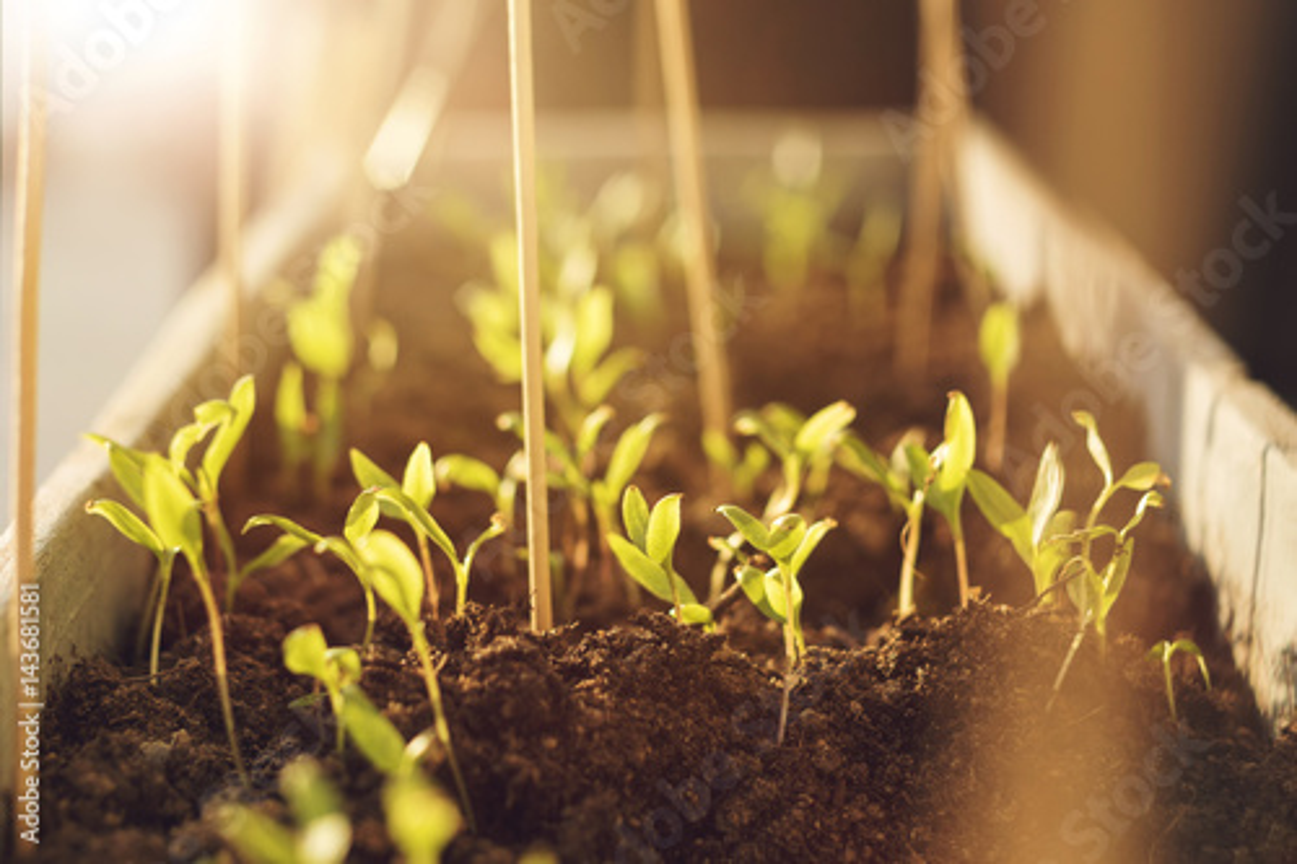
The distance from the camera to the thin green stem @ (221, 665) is 32.6 centimetres.
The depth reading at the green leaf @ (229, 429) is 36.2 centimetres.
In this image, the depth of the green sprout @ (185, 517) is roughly 31.6 centimetres.
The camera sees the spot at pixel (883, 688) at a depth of 34.7 centimetres.
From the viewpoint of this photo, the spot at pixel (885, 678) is 35.1 centimetres away.
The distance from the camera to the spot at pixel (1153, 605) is 39.3 centimetres.
